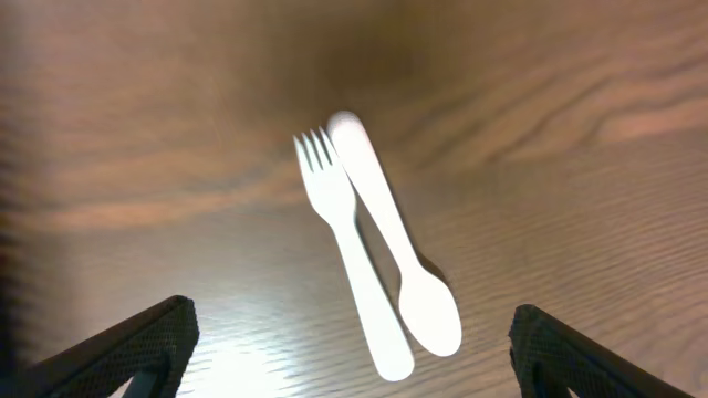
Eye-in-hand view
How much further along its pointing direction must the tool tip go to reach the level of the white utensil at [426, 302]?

4.2 in

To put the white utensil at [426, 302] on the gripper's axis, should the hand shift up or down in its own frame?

Down

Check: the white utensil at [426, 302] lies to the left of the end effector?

No

